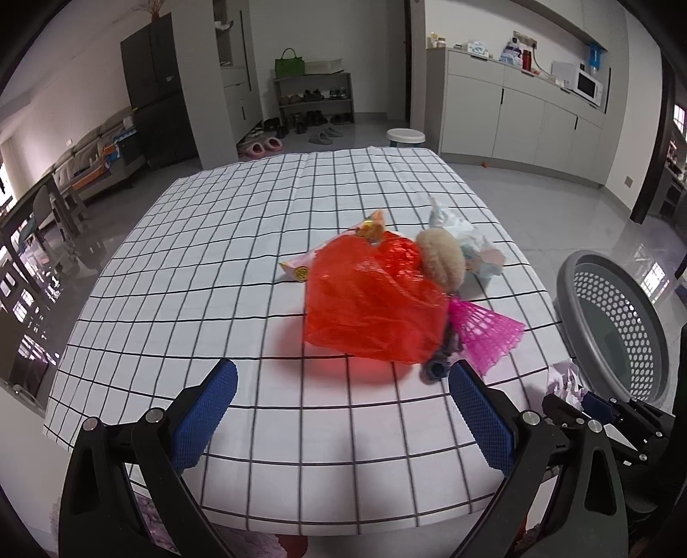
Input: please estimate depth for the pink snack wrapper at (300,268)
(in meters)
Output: 0.28
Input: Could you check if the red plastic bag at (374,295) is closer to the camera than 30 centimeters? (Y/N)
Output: Y
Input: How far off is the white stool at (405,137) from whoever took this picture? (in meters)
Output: 1.42
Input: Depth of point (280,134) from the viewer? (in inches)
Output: 87
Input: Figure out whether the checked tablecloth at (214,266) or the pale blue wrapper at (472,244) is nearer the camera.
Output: pale blue wrapper
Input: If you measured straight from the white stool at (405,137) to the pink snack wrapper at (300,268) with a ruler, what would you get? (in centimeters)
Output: 153
